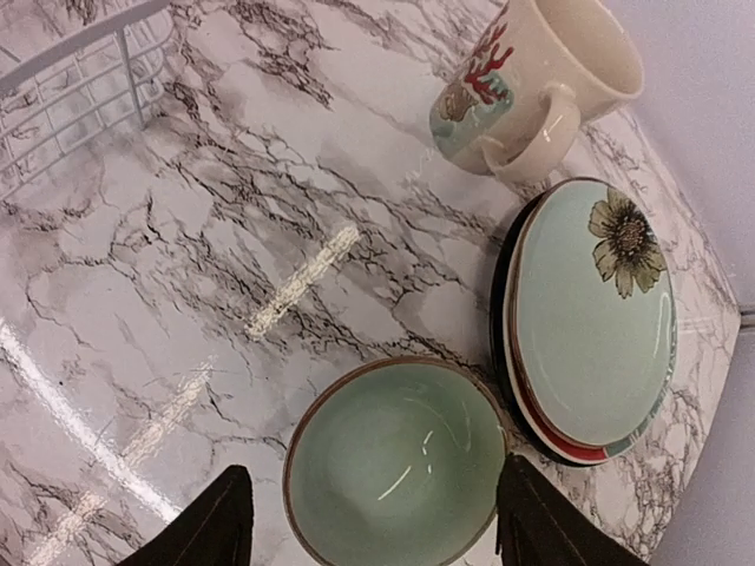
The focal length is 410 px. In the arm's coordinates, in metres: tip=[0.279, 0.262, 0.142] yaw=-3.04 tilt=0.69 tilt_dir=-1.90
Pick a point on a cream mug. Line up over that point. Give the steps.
Cream mug: pixel (555, 64)
Spot straight below the gripper: (311, 427)
Gap right in the image ≈ 0.101 m
Gap up in the image ≈ 0.165 m
Image right, in the arm's axes = (cos(yaw), sin(yaw)) = (cos(-3.04), sin(-3.04)) = (-0.995, -0.101)
Image up, in the arm's axes = (-sin(yaw), cos(yaw)) = (0.101, -0.995)
Move = gap right × image right + gap up × image up = 0.101 × (-0.995, -0.101) + 0.165 × (0.101, -0.995) = (-0.084, -0.174) m
Goal = tip + move = (0.279, 0.262) + (-0.084, -0.174) = (0.195, 0.088) m
Distance to move = √((-0.084)² + (-0.174)²) = 0.193 m
Lined up before the move (within 0.02 m)? 0.193 ≥ 0.02, so no
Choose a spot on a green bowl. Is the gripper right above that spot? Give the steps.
Green bowl: pixel (396, 453)
Spot straight below the gripper: (311, 427)
Gap right in the image ≈ 0.053 m
Gap up in the image ≈ -0.024 m
Image right, in the arm's axes = (cos(yaw), sin(yaw)) = (cos(-3.04), sin(-3.04)) = (-0.995, -0.101)
Image up, in the arm's axes = (-sin(yaw), cos(yaw)) = (0.101, -0.995)
Move = gap right × image right + gap up × image up = 0.053 × (-0.995, -0.101) + (-0.024) × (0.101, -0.995) = (-0.055, 0.019) m
Goal = tip + move = (0.279, 0.262) + (-0.055, 0.019) = (0.224, 0.281) m
Distance to move = √((-0.055)² + 0.019²) = 0.058 m
Lined up (within 0.02 m)? 0.058 ≥ 0.02, so no
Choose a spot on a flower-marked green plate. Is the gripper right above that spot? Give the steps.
Flower-marked green plate: pixel (593, 341)
Spot straight below the gripper: (311, 427)
Gap right in the image ≈ 0.215 m
Gap up in the image ≈ 0.032 m
Image right, in the arm's axes = (cos(yaw), sin(yaw)) = (cos(-3.04), sin(-3.04)) = (-0.995, -0.101)
Image up, in the arm's axes = (-sin(yaw), cos(yaw)) = (0.101, -0.995)
Move = gap right × image right + gap up × image up = 0.215 × (-0.995, -0.101) + 0.032 × (0.101, -0.995) = (-0.211, -0.054) m
Goal = tip + move = (0.279, 0.262) + (-0.211, -0.054) = (0.068, 0.208) m
Distance to move = √((-0.211)² + (-0.054)²) = 0.218 m
Lined up (within 0.02 m)? 0.218 ≥ 0.02, so no
